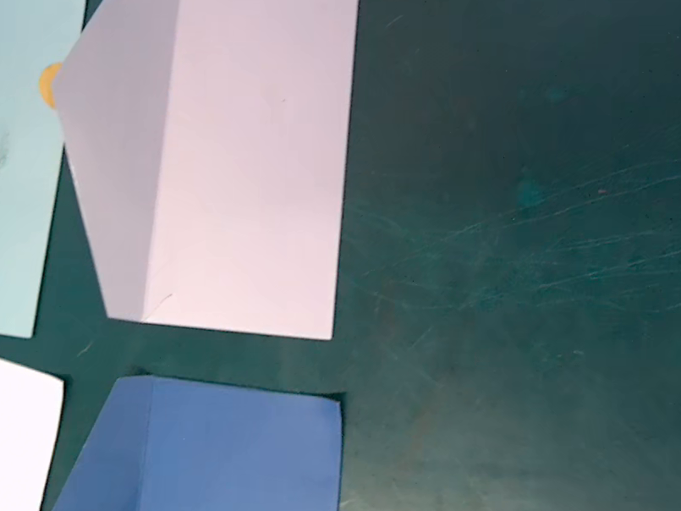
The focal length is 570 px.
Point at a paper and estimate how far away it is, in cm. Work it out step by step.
Pixel: (201, 90)
Edges: (55, 98), (348, 121)
Span in pixels = sqrt((348 - 55)^2 + (121 - 98)^2) = 294 px
True span ≈ 15.2 cm
Depth = focal length * true span / span in pixels = 570 * 15.2 / 294 = 29.5 cm
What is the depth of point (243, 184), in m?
0.310
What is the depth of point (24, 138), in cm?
35.4
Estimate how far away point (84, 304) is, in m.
0.328
